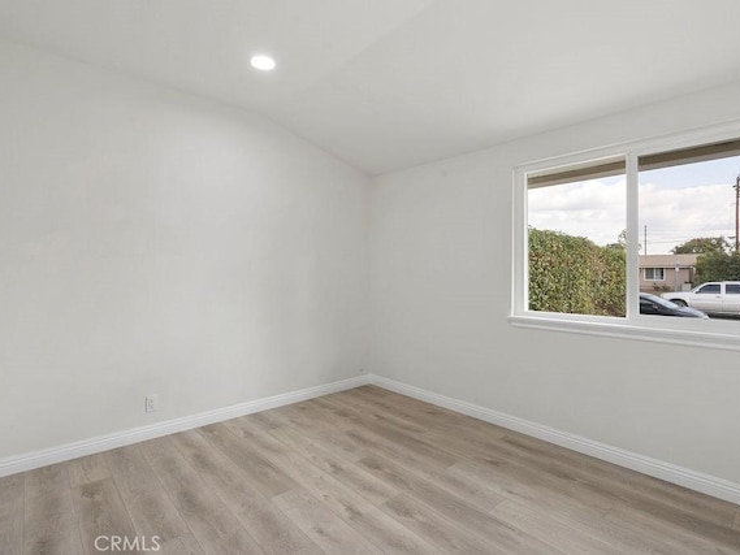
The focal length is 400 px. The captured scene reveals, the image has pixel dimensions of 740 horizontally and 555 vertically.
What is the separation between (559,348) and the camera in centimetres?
289

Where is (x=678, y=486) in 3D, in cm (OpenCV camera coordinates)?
(177, 121, 234)

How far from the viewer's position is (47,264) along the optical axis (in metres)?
2.52

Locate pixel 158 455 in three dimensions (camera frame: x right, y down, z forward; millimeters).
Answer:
(-1433, 1204, 2664)

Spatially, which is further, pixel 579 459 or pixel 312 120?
pixel 312 120

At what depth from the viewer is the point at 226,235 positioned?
3307mm

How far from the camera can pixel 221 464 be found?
256cm

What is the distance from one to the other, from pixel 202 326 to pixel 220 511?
1494 millimetres

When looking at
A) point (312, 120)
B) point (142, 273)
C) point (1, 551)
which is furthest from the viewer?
point (312, 120)

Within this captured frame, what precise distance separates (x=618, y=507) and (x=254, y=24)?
132 inches

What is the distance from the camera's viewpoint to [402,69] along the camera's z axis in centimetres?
259

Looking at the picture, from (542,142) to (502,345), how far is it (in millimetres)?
1573

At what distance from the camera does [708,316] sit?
2.40 meters

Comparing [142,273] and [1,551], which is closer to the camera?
[1,551]

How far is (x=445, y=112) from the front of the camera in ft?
9.65

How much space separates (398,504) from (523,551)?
634 millimetres

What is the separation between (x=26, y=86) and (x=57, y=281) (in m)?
1.24

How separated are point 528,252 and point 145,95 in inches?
124

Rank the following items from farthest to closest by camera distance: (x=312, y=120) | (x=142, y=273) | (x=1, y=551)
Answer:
(x=312, y=120) → (x=142, y=273) → (x=1, y=551)

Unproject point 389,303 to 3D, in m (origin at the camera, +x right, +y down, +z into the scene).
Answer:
(0.20, 0.27, 4.19)

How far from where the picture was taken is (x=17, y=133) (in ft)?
7.95

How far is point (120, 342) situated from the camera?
2.80m
